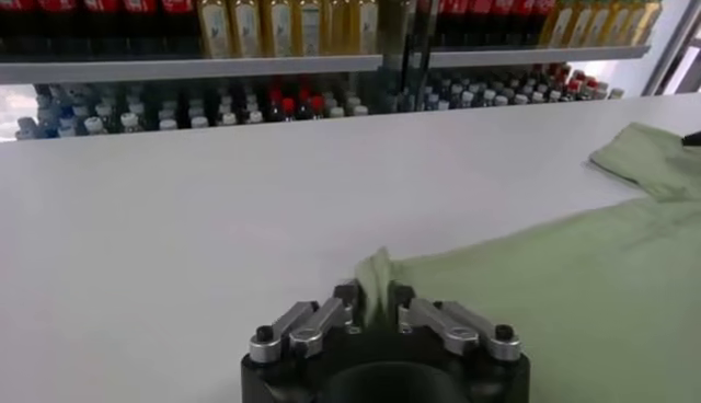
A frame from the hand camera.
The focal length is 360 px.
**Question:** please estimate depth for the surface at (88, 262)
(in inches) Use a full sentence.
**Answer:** Along the camera's viewing axis, the surface at (88, 262) is 9.4 in out.

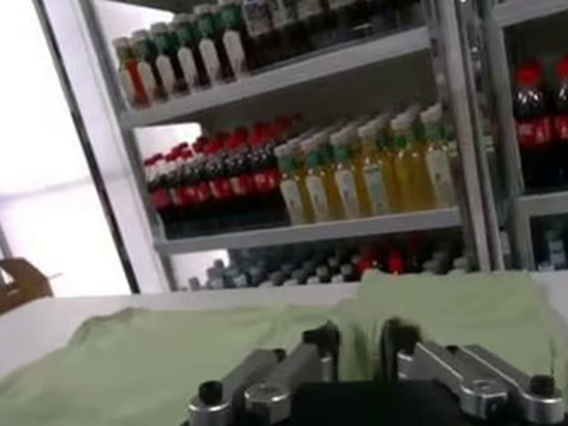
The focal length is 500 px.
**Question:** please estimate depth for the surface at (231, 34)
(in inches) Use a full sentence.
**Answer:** Along the camera's viewing axis, the surface at (231, 34) is 47.0 in out.

